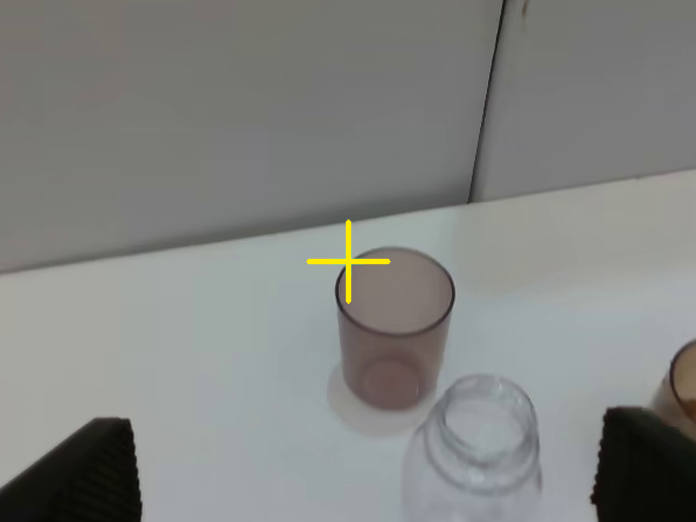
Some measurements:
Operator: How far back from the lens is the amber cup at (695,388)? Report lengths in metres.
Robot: 0.382 m
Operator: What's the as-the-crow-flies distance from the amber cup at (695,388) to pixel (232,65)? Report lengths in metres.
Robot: 0.342 m
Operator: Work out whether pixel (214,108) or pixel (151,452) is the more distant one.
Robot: pixel (214,108)
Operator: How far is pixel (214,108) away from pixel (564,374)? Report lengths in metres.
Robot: 0.297 m
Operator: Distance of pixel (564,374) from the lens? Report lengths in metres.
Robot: 0.463 m
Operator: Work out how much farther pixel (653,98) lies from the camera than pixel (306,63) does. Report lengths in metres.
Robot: 0.074 m
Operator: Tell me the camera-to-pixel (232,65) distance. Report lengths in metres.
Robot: 0.478 m
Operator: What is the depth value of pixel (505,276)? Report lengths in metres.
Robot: 0.526 m
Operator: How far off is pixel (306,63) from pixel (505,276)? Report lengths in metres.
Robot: 0.209 m
